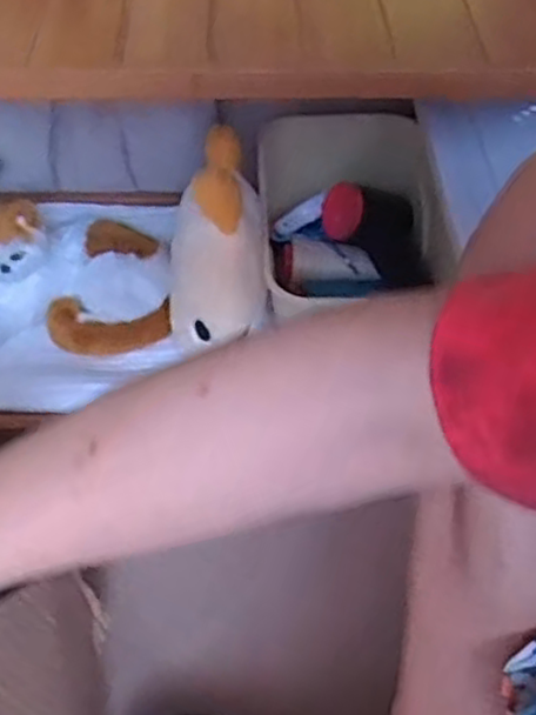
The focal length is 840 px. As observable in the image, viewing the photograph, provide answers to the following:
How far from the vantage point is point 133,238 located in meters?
0.848

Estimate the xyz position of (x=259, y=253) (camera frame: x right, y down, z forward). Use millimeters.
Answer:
(-8, -88, 702)

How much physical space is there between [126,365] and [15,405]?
0.105 meters

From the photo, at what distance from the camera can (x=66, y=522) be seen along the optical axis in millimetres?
319

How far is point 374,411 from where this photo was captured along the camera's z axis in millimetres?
295

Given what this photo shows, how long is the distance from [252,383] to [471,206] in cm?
43.3

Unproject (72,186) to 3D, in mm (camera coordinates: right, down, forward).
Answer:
(-224, -196, 943)

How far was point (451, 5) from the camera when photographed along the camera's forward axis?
0.573 meters

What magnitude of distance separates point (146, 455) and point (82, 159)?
0.683 m

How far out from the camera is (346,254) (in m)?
0.834

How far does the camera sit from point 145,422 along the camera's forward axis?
307 mm

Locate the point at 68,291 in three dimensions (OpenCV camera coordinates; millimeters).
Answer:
(-197, -66, 825)

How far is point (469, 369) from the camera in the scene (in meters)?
0.266

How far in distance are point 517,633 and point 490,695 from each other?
37 millimetres

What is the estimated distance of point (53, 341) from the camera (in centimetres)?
81.1

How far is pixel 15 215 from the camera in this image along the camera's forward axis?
772 millimetres

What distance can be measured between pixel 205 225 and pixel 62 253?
8.07 inches

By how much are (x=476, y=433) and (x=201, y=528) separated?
11.4 centimetres
